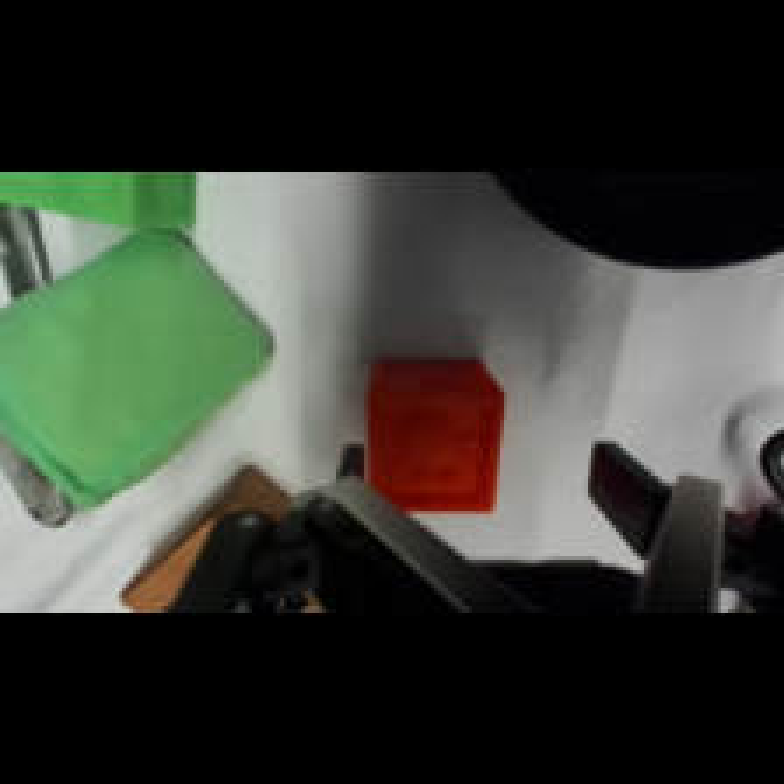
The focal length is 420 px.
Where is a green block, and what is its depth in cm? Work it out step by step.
Position in the image: (106, 372)
Opposite edges: (52, 288), (184, 442)
Size in pixels = sqrt((184 - 52)^2 + (442 - 288)^2) = 203 px
Physical size: about 7.8 cm
Depth = focal length * physical size / size in pixels = 420 * 7.8 / 203 = 16.1 cm
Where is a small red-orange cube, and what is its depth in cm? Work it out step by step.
Position in the image: (435, 428)
Opposite edges: (369, 437), (498, 437)
Size in pixels = 498 - 369 = 129 px
Physical size: about 5.4 cm
Depth = focal length * physical size / size in pixels = 420 * 5.4 / 129 = 17.6 cm
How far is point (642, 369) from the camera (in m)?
0.221
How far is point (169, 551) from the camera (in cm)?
21.4
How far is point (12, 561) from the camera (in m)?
0.254
